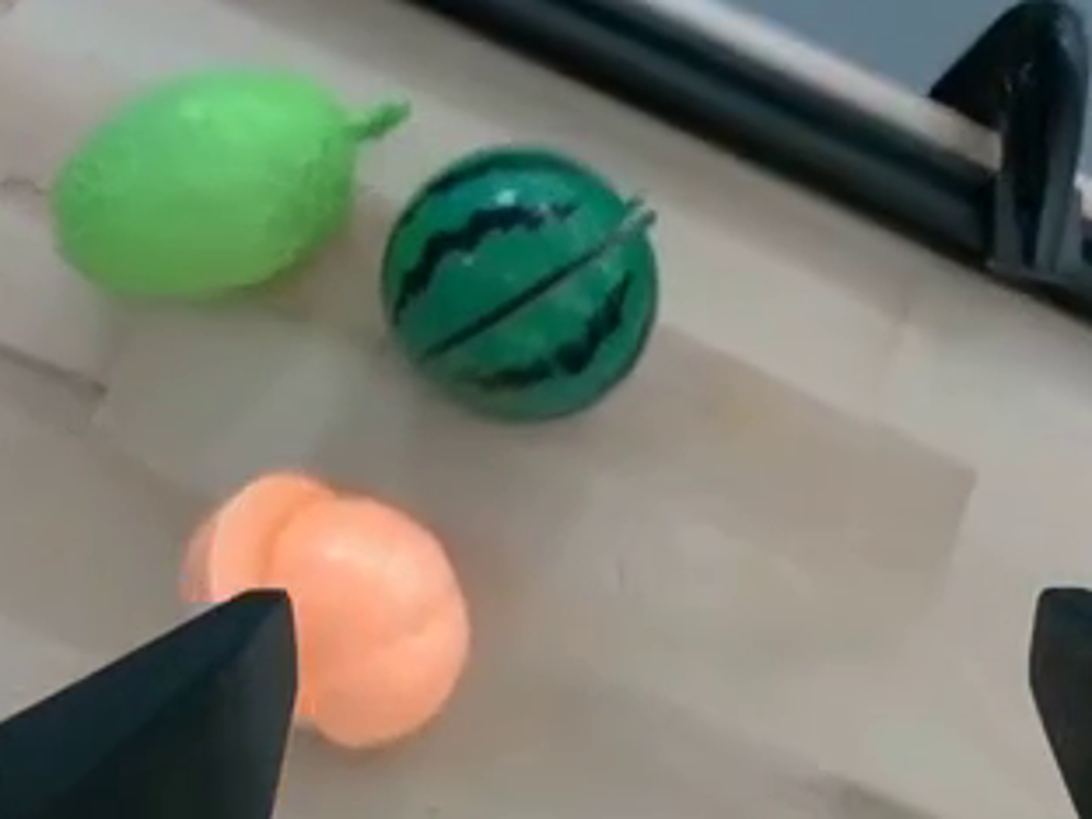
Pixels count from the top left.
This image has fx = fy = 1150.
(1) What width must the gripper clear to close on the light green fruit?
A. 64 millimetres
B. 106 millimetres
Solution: A
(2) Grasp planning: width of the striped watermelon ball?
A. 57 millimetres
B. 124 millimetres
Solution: A
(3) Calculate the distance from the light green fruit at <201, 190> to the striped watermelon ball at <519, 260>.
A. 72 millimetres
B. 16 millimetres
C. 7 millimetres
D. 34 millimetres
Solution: A
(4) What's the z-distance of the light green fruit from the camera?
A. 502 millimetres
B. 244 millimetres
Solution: B
